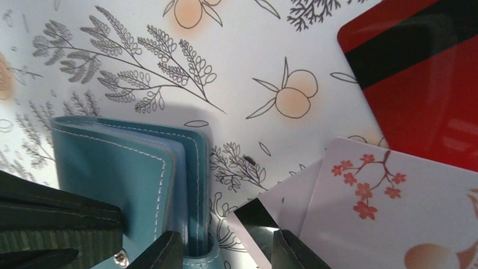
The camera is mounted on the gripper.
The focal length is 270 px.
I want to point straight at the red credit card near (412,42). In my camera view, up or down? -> up
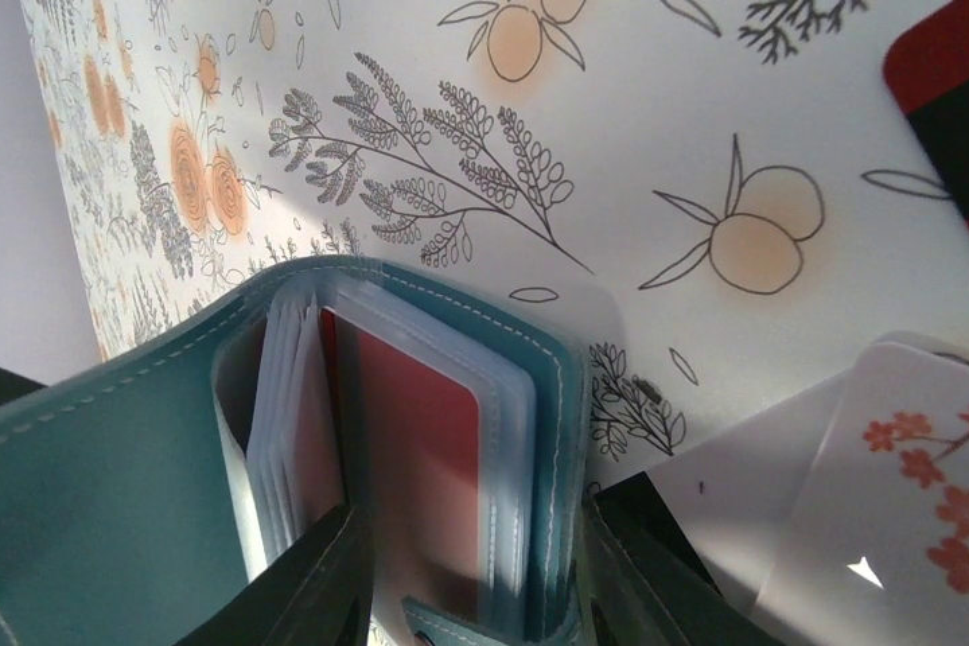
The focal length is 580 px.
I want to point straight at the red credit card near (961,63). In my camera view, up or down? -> up
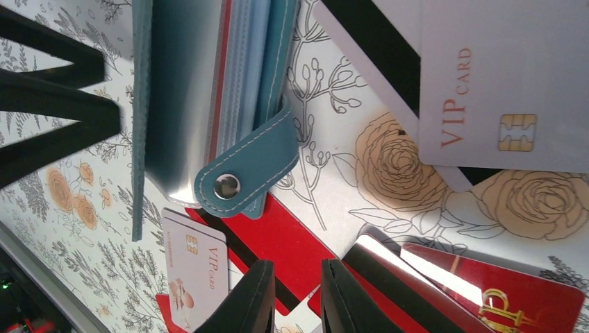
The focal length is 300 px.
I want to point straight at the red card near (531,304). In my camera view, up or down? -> down
